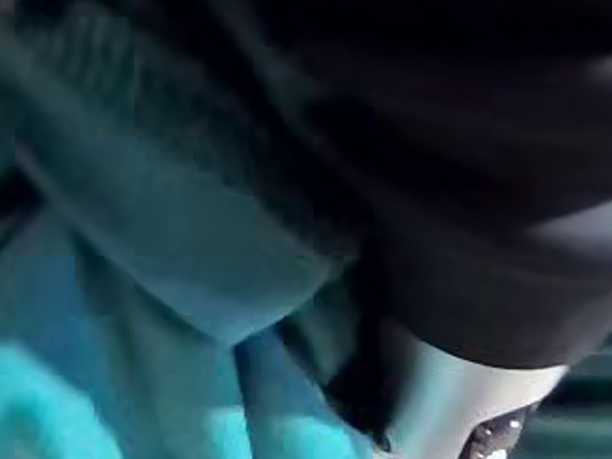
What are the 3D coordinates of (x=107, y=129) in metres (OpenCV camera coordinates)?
(-0.024, -0.012, 0.066)

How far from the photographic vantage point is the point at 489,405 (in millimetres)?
80

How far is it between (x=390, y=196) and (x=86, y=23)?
0.135 feet

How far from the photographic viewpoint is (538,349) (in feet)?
0.244

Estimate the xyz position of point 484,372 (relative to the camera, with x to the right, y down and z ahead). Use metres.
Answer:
(0.023, 0.019, 0.076)

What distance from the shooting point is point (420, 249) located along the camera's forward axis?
0.221 ft

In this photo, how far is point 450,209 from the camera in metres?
0.063

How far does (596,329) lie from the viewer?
74 millimetres

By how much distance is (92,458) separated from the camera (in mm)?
71

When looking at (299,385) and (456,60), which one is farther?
(299,385)

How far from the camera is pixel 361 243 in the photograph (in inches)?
2.76

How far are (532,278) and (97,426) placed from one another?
2.23 inches

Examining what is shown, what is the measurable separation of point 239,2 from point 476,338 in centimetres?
5.0

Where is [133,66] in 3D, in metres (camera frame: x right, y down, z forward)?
(-0.021, -0.019, 0.066)

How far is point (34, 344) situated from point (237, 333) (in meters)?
0.025

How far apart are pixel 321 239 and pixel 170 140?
0.070 feet

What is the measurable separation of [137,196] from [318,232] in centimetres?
2.2

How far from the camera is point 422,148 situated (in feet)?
0.206

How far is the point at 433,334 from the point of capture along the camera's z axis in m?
0.074
